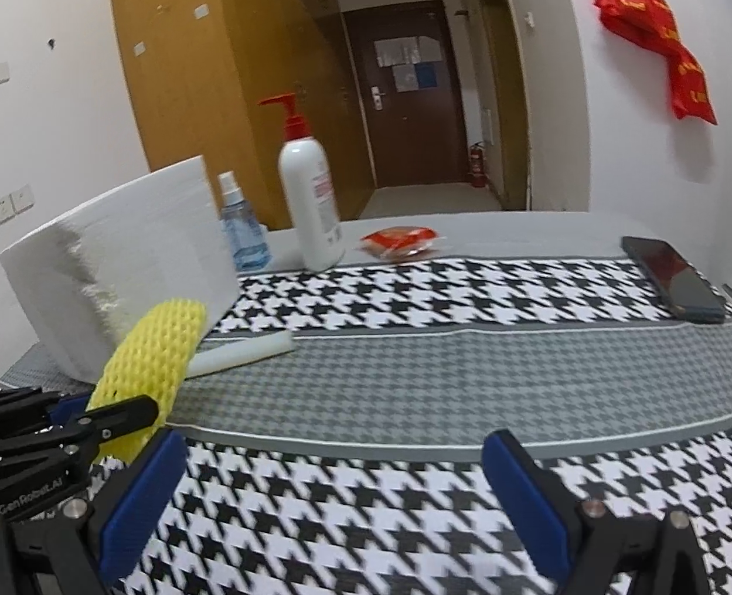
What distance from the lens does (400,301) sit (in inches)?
12.48

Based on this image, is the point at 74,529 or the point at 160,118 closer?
the point at 74,529

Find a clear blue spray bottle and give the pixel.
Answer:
(242, 234)

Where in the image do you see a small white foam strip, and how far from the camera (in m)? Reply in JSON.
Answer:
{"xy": [245, 360], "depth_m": 0.268}

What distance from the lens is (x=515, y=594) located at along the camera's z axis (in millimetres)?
102

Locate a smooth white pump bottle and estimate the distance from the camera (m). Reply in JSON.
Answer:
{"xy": [312, 205], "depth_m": 0.359}

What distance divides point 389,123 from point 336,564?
12.650 ft

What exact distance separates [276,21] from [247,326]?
1.954 metres

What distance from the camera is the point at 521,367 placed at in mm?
222

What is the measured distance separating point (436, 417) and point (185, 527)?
158 millimetres

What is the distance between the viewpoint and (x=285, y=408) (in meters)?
0.221

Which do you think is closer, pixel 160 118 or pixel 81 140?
pixel 81 140

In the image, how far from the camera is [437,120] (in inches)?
131.84

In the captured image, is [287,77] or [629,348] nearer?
[629,348]

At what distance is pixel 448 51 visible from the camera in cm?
293.0

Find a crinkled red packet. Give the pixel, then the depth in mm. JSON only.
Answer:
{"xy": [400, 240], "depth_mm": 379}

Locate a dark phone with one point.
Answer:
(676,278)

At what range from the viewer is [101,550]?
0.046 meters

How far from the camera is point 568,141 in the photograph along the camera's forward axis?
1.184 metres

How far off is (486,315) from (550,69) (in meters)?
1.519

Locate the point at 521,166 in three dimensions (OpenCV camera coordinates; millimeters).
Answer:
(1198, -1012, 2432)

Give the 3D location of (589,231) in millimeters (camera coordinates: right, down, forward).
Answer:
(291, -90, 396)
